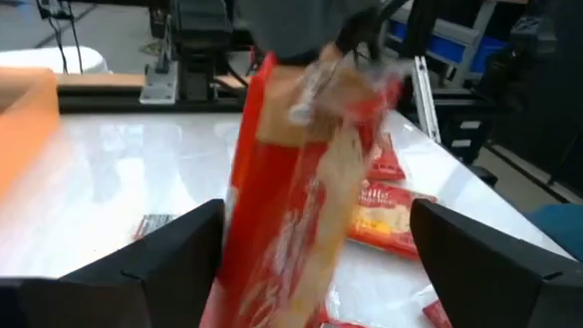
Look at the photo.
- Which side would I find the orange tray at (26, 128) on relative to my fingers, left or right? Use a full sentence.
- To reach the orange tray at (26, 128), the hand has to go left.
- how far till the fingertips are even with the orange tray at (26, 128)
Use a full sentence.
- Ignoring sideways offset, the orange tray at (26, 128) is ahead of the fingertips along the approach axis by 0.232m.
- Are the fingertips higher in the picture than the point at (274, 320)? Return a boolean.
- True.
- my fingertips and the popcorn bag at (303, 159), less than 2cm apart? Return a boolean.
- false
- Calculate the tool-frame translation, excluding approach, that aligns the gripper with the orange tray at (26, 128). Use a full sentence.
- In the tool frame, pointing the fingers straight at the orange tray at (26, 128) calls for a shift of 0.289m to the left and 0.025m down.
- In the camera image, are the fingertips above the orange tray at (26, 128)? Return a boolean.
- False.
